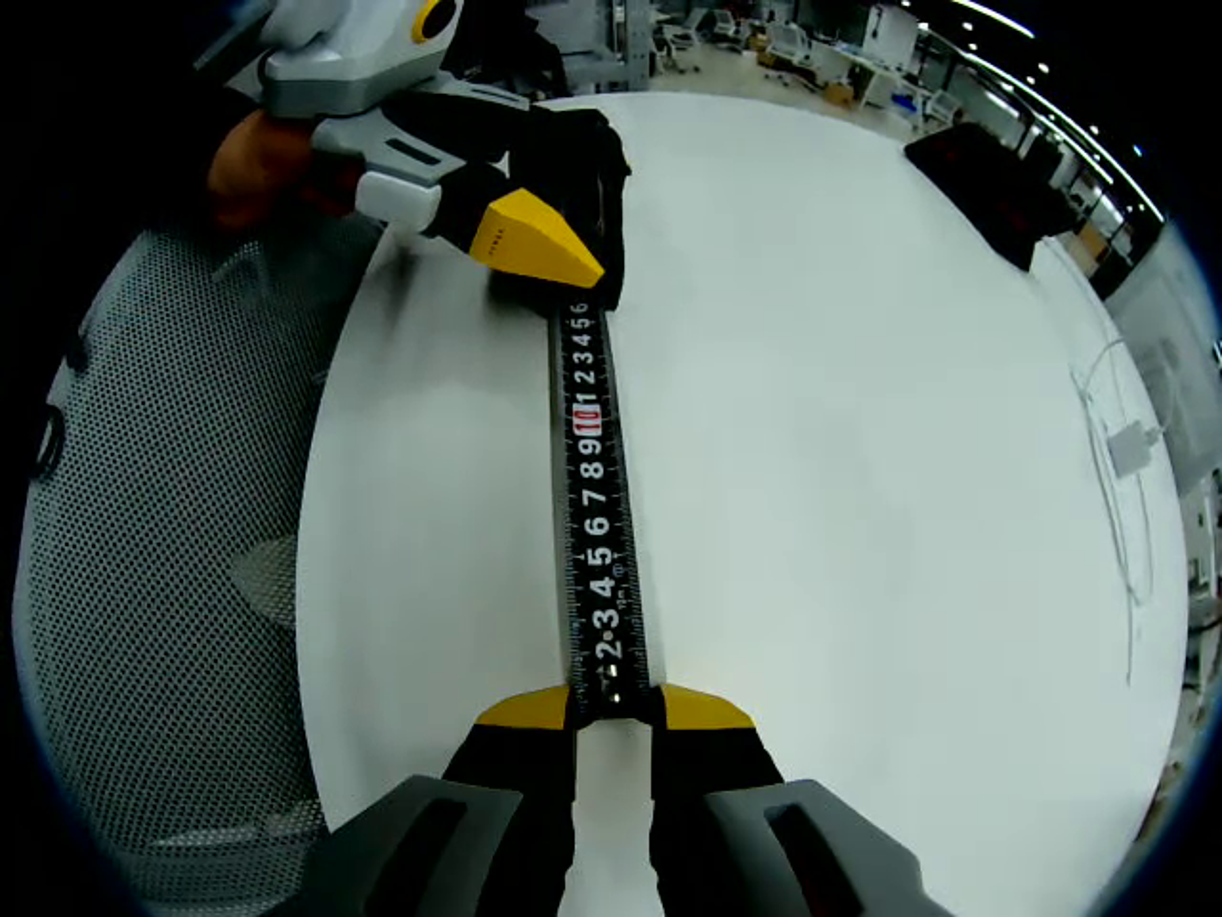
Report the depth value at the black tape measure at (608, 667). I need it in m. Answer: 0.109
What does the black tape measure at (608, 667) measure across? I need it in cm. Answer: 2.3
